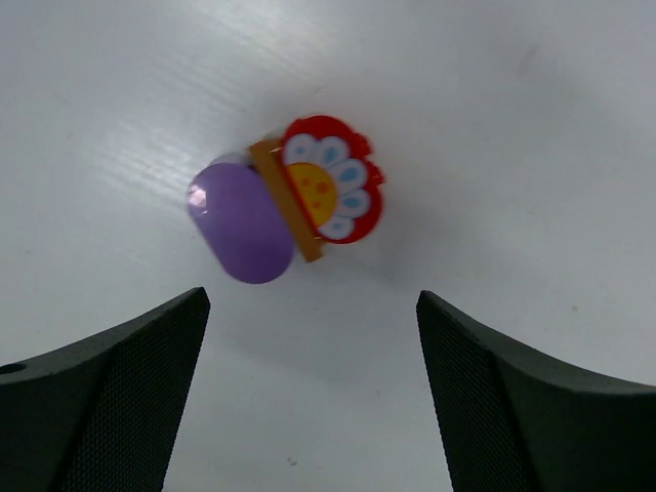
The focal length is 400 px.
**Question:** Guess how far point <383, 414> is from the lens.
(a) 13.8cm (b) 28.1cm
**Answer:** b

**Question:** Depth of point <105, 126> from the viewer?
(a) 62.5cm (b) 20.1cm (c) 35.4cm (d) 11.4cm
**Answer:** b

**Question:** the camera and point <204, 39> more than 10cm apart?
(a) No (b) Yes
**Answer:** b

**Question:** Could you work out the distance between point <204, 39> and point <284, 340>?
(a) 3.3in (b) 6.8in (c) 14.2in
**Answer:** b

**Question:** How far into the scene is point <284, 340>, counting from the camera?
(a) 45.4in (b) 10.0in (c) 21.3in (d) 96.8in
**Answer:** b

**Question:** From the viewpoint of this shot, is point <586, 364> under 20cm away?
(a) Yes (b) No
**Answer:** b

